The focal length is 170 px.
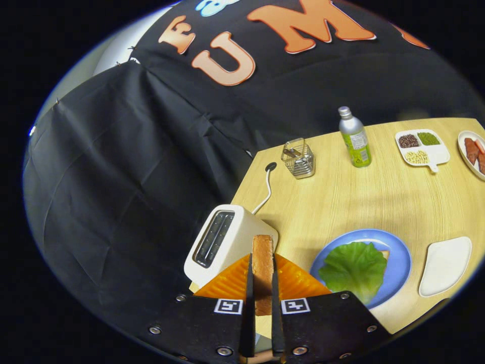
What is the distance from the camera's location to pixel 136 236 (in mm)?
642

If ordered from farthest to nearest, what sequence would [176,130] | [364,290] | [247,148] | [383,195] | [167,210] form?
[247,148] → [176,130] → [167,210] → [383,195] → [364,290]

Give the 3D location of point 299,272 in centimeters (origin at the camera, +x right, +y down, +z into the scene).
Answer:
(3.9, 7.5, 9.8)

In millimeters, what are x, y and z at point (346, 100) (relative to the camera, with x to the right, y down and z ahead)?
(383, -372, 475)

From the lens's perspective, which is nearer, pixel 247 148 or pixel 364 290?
pixel 364 290

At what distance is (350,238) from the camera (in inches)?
10.40

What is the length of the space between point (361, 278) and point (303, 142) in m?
0.46

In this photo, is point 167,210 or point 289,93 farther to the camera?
point 167,210

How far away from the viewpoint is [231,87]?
737mm

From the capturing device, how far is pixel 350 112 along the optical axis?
0.29 m

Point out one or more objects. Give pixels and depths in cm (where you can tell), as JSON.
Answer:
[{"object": "blue plate", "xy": [400, 262]}, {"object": "bottle", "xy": [355, 139], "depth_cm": 31.6}, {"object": "empty white tray", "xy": [445, 265]}, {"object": "white toaster", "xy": [218, 243], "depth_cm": 31.5}, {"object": "bread slice", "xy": [262, 262], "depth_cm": 11.5}]

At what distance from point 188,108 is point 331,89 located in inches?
33.43

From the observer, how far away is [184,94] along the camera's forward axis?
92.3cm

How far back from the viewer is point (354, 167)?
0.40 metres

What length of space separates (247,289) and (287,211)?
0.41 metres

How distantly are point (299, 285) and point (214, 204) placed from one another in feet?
3.23

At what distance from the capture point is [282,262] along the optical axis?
11.7 centimetres

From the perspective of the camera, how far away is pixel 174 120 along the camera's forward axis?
3.121ft
